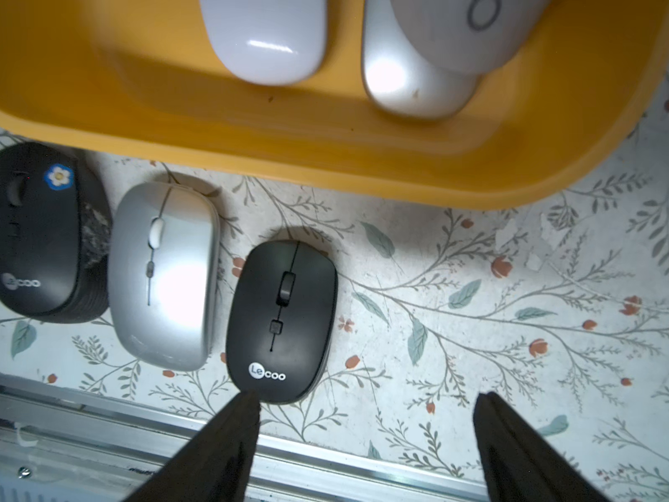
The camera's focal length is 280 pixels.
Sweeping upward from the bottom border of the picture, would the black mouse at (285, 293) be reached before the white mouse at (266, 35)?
Yes.
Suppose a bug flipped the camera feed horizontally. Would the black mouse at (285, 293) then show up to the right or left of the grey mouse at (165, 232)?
Left.
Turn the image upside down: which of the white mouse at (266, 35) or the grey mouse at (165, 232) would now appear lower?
The white mouse.
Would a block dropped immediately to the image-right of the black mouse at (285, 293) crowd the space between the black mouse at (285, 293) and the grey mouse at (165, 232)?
No.
